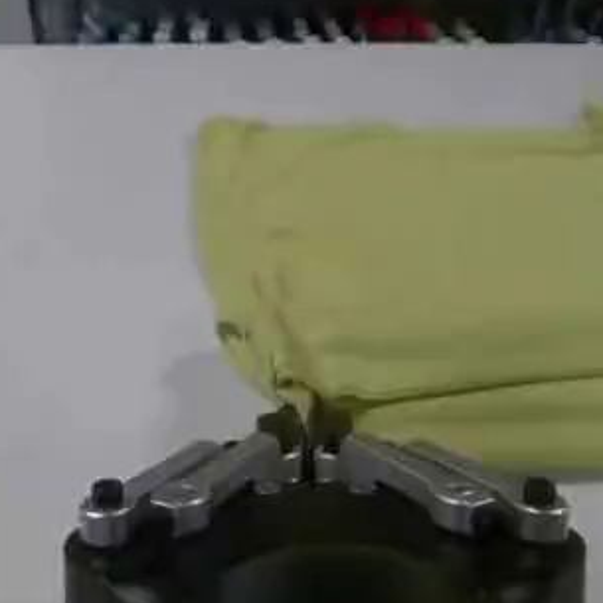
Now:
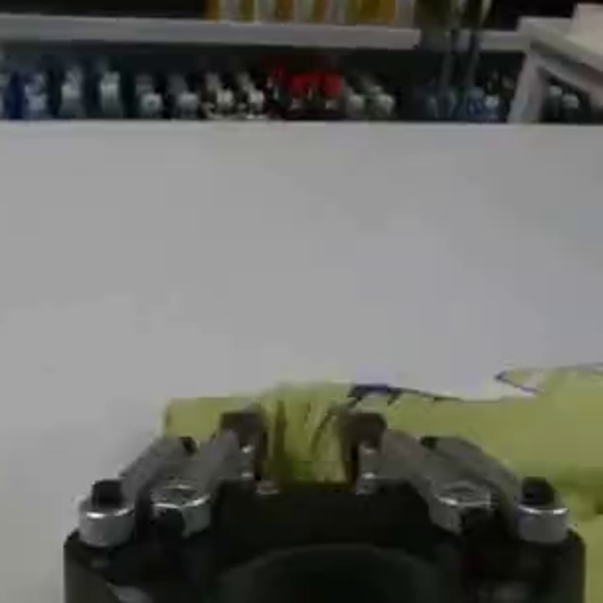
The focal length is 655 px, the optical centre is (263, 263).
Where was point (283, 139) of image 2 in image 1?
[361, 59]
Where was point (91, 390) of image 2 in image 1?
[159, 252]
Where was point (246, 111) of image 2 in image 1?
hidden
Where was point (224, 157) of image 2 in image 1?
[296, 74]
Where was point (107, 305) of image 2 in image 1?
[178, 190]
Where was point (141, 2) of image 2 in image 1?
out of view
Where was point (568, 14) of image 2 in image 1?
out of view
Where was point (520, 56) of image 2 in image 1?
out of view
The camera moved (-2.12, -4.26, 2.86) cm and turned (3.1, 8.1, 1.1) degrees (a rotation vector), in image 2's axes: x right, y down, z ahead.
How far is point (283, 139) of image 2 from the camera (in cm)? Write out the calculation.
In image 1: (361, 59)
Lens distortion: small
Corrected for the turn = (361, 59) rotated by (-3.1, -8.1, -1.1) degrees = (263, 98)
Parallax in y = 98 − 139 = -41 px
Pixels from centre = 98 − 263 = -165 px
Depth = (focal length × move down − pixels from centre × move ahead) / parallax = (655 × (-4.26) − (-165) × 2.86) / (-41) = (-2790.3 − (-471.9)) / (-41) = -2318.4 / (-41) = 56.5 cm
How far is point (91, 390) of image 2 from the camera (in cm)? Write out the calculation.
In image 1: (159, 252)
Lens distortion: small
Corrected for the turn = (159, 252) rotated by (-3.1, -8.1, -1.1) degrees = (61, 291)
Parallax in y = 291 − 390 = -99 px
Pixels from centre = 291 − 263 = 28 px
Depth = (focal length × move down − pixels from centre × move ahead) / parallax = (655 × (-4.26) − 28 × 2.86) / (-99) = (-2790.3 − 80.08) / (-99) = -2870.38 / (-99) = 29.0 cm
